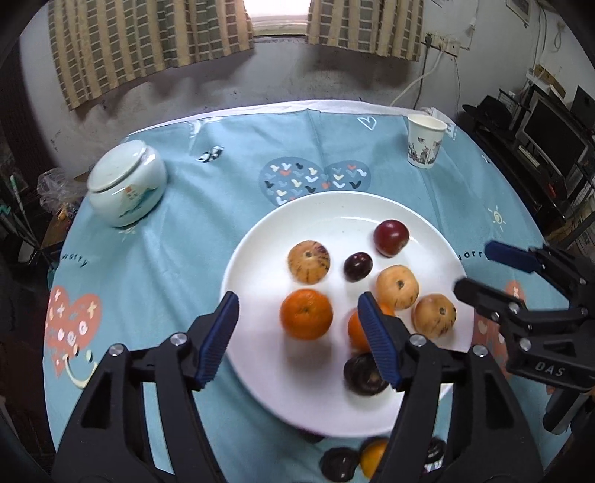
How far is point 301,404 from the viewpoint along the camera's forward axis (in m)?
0.153

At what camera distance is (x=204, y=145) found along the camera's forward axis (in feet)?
1.221

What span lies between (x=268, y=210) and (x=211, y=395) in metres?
0.226

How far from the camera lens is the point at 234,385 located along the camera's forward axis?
6.65 inches

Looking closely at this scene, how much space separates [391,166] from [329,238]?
192 mm

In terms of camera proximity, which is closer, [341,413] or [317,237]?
[341,413]

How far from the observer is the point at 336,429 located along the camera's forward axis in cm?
12.8

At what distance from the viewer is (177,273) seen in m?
0.233

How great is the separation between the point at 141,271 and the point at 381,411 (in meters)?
0.300

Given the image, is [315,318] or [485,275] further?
[485,275]

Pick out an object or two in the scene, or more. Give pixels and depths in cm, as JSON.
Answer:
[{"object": "orange tangerine", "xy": [306, 314], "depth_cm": 17.4}, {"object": "dark purple fruit", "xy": [362, 373], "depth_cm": 15.8}, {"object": "paper cup", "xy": [426, 141], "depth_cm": 30.9}, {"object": "lidded ceramic jar", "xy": [126, 185], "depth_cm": 23.1}, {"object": "round white plate", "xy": [260, 237], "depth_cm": 23.4}, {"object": "smaller dark plum", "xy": [357, 266], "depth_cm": 21.4}]

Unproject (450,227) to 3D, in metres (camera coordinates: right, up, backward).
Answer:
(0.222, 0.012, -0.279)

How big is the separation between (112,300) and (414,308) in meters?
0.351

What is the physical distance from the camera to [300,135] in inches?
15.13

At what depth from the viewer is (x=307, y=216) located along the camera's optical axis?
259mm

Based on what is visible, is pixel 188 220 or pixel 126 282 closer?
pixel 126 282

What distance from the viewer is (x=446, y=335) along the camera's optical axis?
18.5 cm

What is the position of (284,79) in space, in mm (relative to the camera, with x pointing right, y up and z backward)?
(-53, 646, -785)
